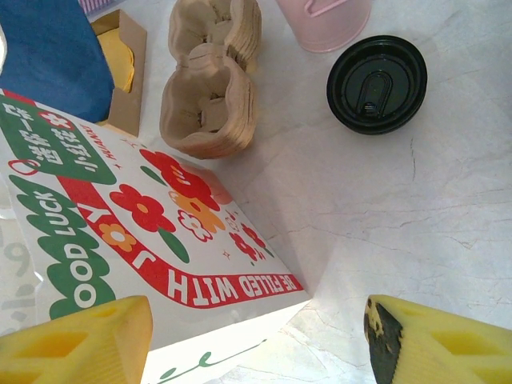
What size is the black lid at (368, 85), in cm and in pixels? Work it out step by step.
Physical size ≈ 8.9 cm
Opposite edges: (327, 85), (426, 85)
Size in pixels = 426 − 327 = 99 px
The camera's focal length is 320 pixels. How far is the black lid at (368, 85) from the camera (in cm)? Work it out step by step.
Depth = focal length × physical size / size in pixels = 320 × 8.9 / 99 = 28.8 cm
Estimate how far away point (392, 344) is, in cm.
7.5
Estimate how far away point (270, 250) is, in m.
0.345
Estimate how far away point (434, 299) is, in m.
0.276
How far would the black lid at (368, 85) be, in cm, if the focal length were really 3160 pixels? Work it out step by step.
Depth = focal length × physical size / size in pixels = 3160 × 8.9 / 99 = 284.1 cm
